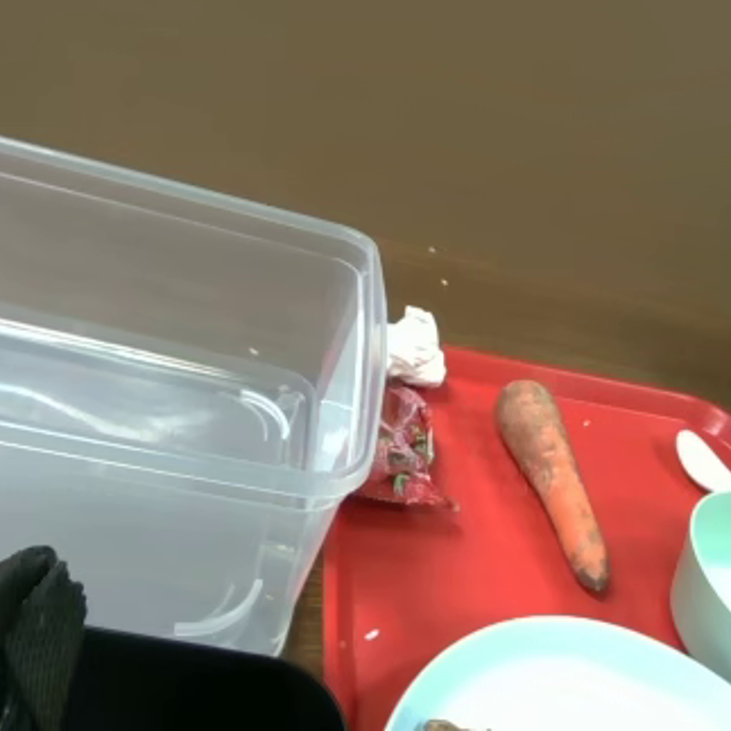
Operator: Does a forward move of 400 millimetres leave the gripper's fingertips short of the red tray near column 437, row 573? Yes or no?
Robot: No
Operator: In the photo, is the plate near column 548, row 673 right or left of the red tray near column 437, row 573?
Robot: right
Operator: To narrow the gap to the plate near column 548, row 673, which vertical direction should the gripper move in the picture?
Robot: down
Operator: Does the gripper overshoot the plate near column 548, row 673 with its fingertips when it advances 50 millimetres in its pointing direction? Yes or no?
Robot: No
